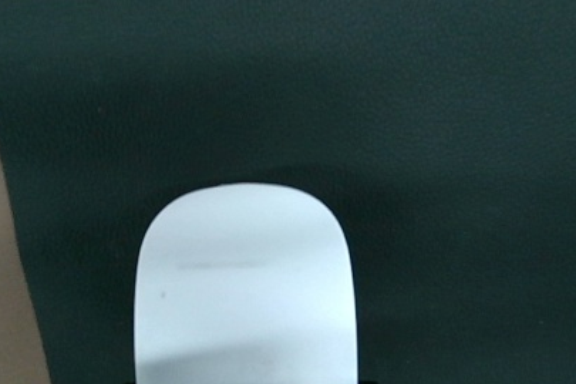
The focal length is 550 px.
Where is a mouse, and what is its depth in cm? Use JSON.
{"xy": [245, 324], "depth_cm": 14.4}
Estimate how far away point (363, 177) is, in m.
0.174
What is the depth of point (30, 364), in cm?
19.0
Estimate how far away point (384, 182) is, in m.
0.175
